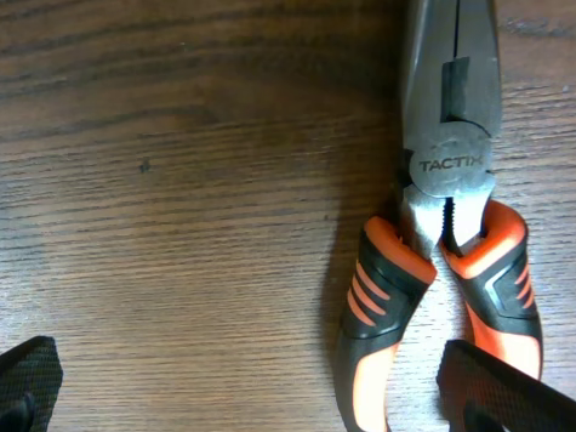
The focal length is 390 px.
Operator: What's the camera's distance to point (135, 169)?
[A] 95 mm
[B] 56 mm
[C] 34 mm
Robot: A
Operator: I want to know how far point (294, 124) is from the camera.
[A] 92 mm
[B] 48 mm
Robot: A
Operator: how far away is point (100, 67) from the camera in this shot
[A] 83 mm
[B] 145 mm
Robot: A
